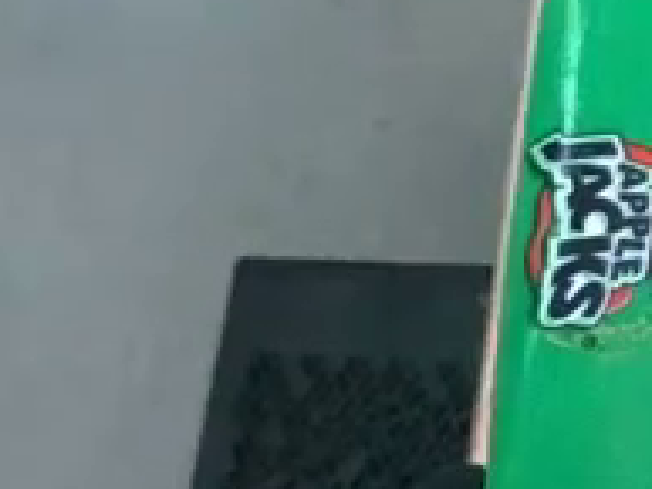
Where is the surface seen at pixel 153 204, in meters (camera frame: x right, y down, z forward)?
(-0.231, -0.053, 1.611)

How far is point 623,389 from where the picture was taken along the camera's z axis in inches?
3.40

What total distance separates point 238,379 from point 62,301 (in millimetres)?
373

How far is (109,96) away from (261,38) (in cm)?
24.6

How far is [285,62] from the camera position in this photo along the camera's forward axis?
1631 millimetres

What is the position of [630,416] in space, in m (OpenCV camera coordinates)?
(0.025, 0.014, 0.086)

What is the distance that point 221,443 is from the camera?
1.315 meters

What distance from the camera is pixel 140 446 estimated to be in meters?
1.457

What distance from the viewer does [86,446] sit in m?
1.486

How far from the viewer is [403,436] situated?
1214 mm

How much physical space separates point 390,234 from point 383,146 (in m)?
0.136

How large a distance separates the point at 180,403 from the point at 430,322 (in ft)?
1.247

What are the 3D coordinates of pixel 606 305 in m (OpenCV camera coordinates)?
(0.023, 0.005, 0.088)

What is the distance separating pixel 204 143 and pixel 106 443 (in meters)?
0.442

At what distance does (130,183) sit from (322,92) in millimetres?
304

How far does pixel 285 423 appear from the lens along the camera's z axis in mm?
1293

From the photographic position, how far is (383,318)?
4.240ft

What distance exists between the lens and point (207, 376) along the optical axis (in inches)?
57.44
